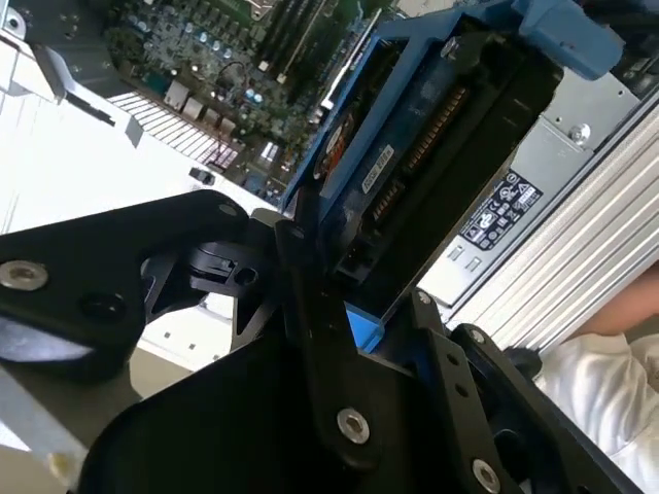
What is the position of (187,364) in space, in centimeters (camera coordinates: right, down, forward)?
(-21.2, 17.8, 60.9)

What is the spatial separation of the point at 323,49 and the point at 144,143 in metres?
0.20

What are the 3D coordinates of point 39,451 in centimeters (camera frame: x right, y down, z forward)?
(-4.4, 3.1, 6.1)

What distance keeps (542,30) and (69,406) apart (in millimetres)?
113

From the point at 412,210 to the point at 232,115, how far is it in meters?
0.36

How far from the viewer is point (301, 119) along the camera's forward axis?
43.0 cm

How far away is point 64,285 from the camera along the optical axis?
2.63 inches

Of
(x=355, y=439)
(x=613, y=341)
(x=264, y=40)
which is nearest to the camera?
(x=355, y=439)

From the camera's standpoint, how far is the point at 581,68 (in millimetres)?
89

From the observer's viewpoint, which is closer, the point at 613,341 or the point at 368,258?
the point at 368,258

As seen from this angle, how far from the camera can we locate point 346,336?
84 mm

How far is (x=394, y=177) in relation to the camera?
0.355 feet

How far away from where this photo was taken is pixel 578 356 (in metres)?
0.70

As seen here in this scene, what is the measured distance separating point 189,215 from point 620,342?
0.83 m

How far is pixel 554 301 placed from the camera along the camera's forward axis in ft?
1.84

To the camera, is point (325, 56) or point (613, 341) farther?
point (613, 341)

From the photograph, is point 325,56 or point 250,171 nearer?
point 250,171

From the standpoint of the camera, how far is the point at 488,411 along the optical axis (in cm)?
10.3

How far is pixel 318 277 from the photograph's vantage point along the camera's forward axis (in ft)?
0.33

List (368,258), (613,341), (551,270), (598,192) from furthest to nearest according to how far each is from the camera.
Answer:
(613,341)
(551,270)
(598,192)
(368,258)

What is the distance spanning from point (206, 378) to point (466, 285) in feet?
1.03

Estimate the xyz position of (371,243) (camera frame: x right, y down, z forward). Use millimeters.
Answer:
(12, -1, 112)
